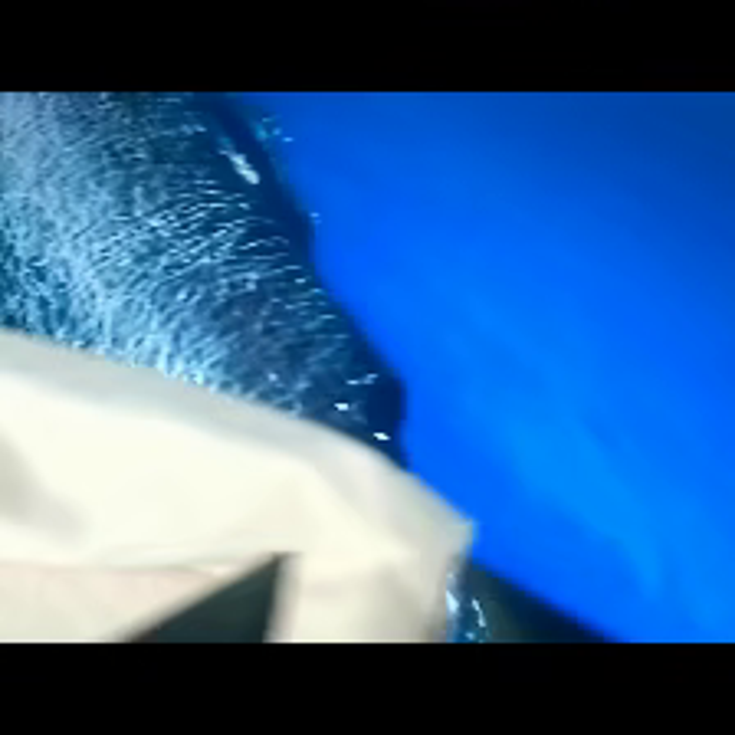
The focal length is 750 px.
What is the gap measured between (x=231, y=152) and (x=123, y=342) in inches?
4.19

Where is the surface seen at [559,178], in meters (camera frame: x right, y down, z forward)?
(0.110, -0.106, 0.346)

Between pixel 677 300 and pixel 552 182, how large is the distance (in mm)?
77

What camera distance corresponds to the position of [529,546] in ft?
1.008

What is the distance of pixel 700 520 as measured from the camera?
1.004ft

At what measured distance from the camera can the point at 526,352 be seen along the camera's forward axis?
0.328 meters

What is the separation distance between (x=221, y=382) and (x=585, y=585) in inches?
6.85

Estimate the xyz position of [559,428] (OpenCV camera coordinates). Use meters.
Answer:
(0.102, 0.008, 0.319)

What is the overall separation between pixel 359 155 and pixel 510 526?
0.185m

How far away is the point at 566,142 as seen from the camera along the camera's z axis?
350 mm

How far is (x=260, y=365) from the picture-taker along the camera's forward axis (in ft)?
1.094

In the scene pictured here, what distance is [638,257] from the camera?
0.335 m

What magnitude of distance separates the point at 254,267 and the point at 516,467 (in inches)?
5.80

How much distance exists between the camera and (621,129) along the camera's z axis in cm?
34.9

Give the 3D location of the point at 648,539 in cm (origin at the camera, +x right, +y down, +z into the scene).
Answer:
(13.3, 5.3, 30.5)

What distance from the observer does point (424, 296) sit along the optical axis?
13.30 inches

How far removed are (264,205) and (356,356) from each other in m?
0.087

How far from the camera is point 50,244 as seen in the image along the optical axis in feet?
1.165
